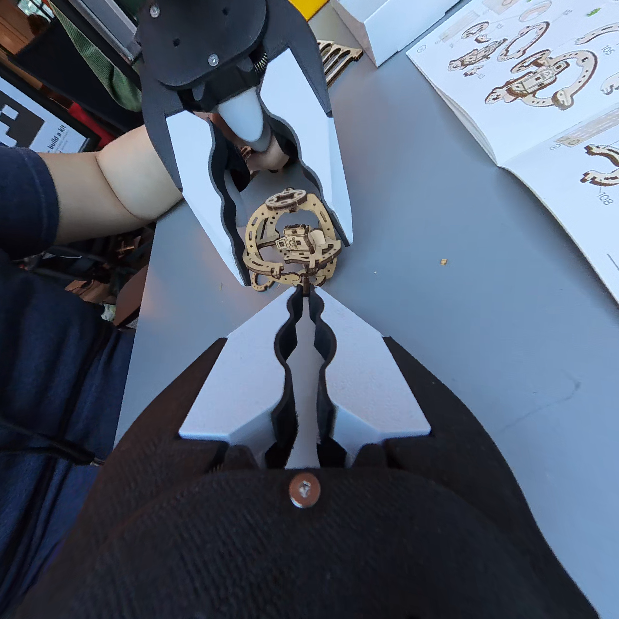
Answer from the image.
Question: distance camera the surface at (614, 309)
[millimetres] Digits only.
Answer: 97

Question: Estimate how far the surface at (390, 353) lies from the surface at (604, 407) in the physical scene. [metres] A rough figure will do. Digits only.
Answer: 0.08

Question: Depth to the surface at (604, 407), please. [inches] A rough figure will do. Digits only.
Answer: 4

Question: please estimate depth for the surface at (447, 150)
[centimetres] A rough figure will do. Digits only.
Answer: 16

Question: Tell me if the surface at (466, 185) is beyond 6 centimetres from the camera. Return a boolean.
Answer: true

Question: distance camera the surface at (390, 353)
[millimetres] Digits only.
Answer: 88

